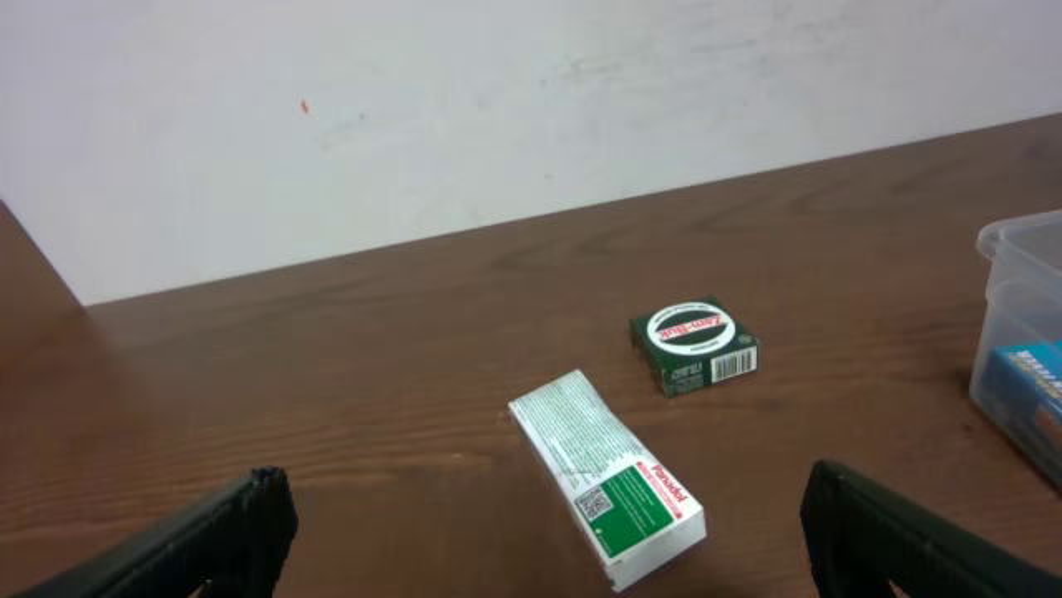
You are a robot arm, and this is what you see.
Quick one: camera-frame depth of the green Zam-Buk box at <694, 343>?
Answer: Roughly 339 millimetres
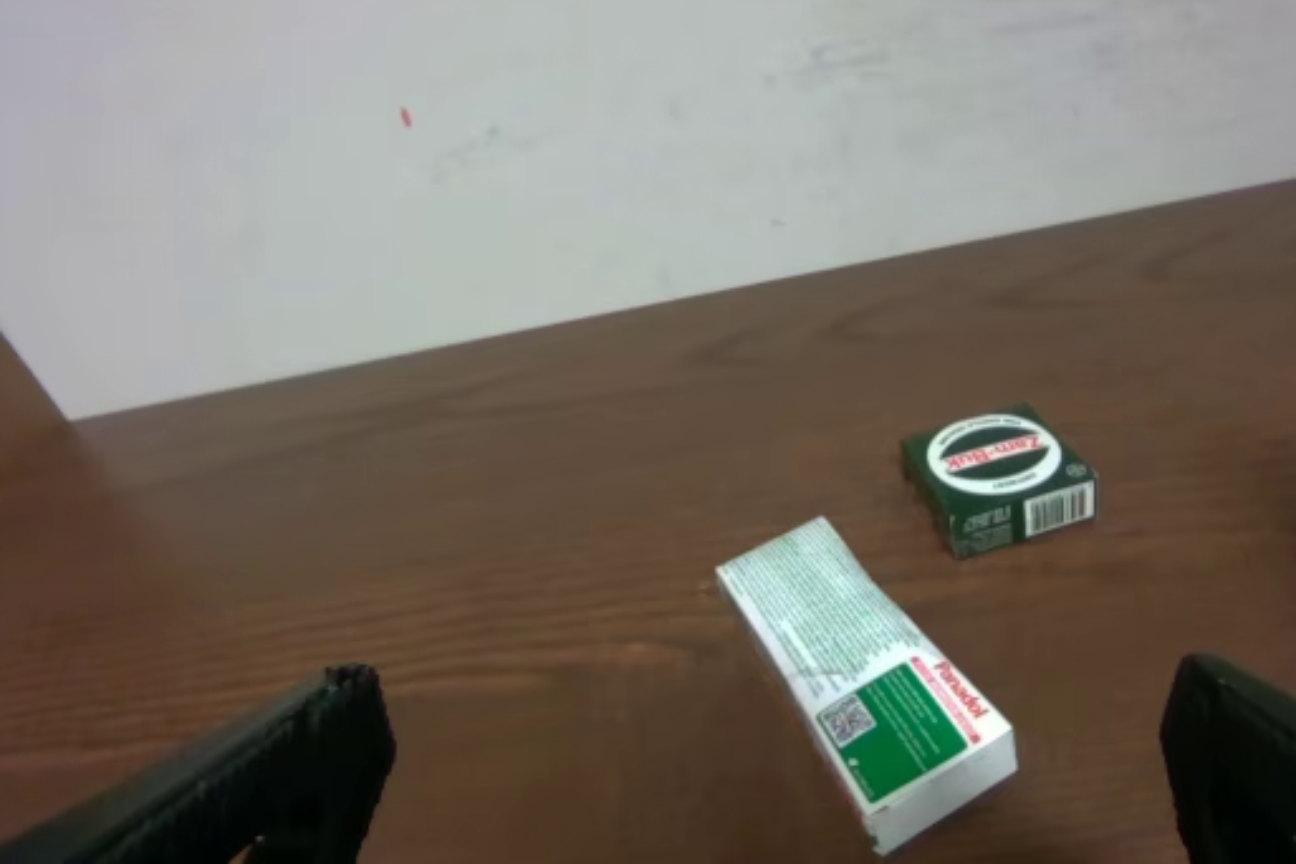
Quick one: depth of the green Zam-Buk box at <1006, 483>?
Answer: Roughly 335 millimetres
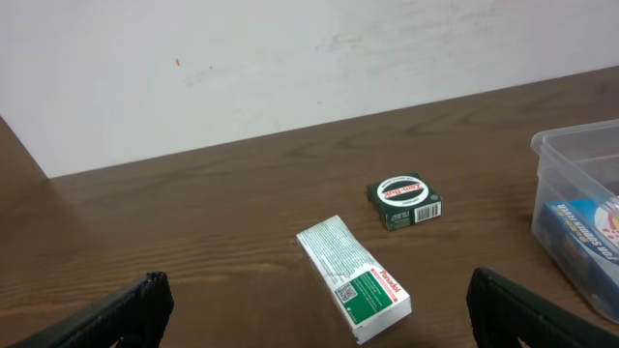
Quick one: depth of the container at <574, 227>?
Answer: Roughly 241 millimetres
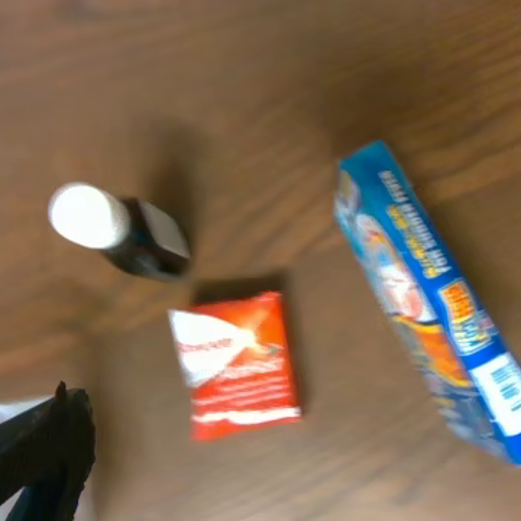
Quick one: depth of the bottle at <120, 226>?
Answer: Roughly 252 millimetres
